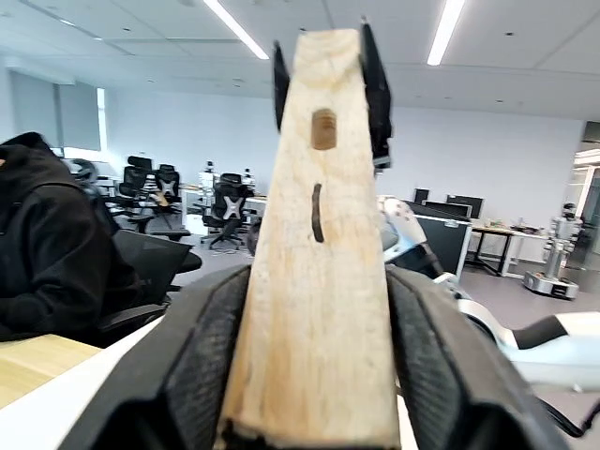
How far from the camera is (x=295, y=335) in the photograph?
0.078 m

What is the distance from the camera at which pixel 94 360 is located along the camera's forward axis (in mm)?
515

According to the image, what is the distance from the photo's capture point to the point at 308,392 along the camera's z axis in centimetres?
7.2

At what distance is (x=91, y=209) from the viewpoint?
0.691 m

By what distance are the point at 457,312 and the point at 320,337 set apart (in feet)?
0.115

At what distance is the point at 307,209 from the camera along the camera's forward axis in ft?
0.322

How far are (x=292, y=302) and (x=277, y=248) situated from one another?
1.9 centimetres

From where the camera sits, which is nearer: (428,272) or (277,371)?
(277,371)

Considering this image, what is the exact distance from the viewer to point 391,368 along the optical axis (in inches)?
2.83

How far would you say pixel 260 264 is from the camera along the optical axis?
0.089 meters

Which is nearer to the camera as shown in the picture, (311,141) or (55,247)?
(311,141)

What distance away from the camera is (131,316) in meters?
0.781

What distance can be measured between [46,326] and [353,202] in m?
0.763

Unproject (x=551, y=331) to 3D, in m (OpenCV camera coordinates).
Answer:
(0.257, 0.090, 0.299)

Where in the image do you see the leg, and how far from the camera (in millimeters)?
[319,281], 85 millimeters

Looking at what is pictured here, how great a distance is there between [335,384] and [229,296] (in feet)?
0.118

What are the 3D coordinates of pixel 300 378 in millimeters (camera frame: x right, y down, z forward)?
(-2, 34, 73)

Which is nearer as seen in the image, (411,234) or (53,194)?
(411,234)
